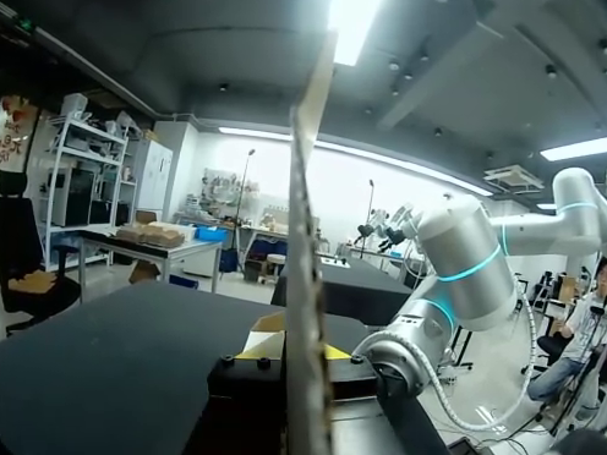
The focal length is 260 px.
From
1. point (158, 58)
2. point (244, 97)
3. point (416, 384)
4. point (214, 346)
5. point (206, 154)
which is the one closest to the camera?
point (416, 384)

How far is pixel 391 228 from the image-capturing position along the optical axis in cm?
148.4

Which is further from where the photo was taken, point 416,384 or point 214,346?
point 214,346

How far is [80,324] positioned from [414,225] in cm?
151.6

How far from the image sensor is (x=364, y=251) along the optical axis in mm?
3950

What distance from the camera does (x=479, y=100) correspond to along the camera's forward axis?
277.8 cm

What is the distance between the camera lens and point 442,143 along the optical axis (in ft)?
14.52

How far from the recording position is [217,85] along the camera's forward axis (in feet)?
13.30

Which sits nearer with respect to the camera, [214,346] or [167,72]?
[214,346]

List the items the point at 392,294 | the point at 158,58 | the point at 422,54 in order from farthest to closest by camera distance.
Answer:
the point at 158,58, the point at 422,54, the point at 392,294

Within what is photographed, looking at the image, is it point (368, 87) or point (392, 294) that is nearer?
point (392, 294)

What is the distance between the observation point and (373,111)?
14.212ft

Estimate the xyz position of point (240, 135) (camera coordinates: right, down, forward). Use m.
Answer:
(-1.232, -1.856, 4.791)

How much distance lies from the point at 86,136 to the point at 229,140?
2.97 metres

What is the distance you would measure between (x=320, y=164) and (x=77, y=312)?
4.82 meters

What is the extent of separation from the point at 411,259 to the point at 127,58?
511.4 centimetres

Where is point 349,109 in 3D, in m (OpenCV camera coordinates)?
(0.867, -2.207, 4.395)

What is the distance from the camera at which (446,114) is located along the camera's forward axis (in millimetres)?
3542

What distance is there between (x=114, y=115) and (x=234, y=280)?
12.586 feet

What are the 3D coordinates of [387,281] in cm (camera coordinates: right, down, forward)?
(48.4, 30.7, 140.1)

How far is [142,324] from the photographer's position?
429 mm

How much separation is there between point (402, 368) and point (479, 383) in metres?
2.20

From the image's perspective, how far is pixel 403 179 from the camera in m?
5.02
